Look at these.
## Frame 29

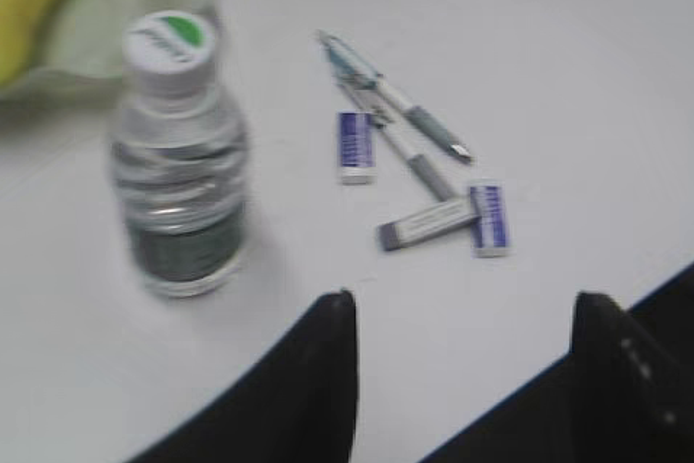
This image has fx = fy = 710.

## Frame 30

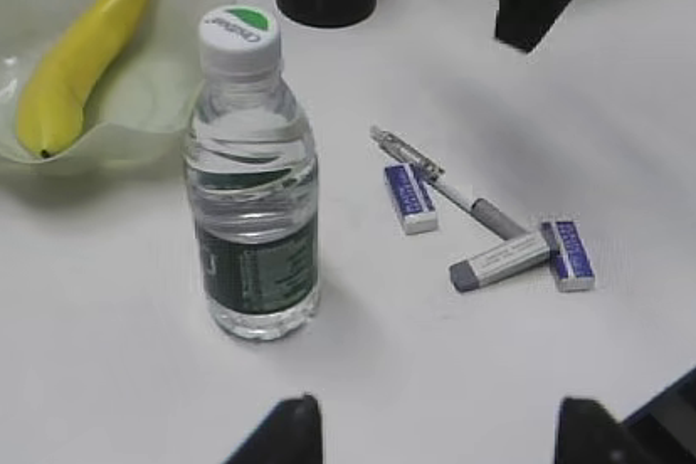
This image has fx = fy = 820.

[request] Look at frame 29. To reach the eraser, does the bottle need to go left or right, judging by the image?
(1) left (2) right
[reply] (2) right
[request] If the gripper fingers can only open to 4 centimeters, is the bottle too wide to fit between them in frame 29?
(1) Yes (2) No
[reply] (1) Yes
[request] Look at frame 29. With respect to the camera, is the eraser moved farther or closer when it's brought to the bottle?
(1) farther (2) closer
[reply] (2) closer
